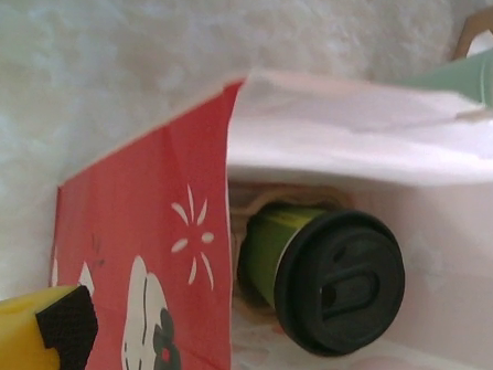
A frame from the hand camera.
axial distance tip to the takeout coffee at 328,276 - 11.8 cm
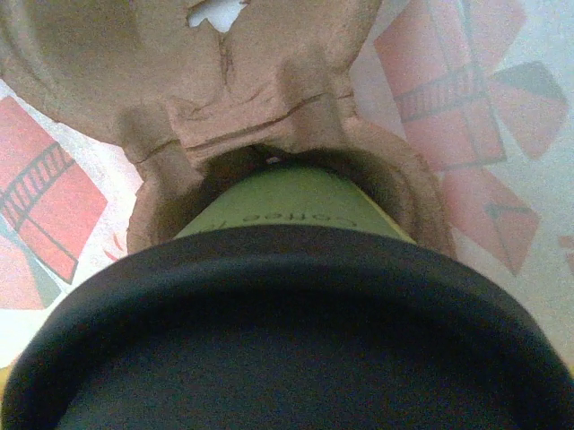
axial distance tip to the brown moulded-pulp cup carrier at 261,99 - 4.6 cm
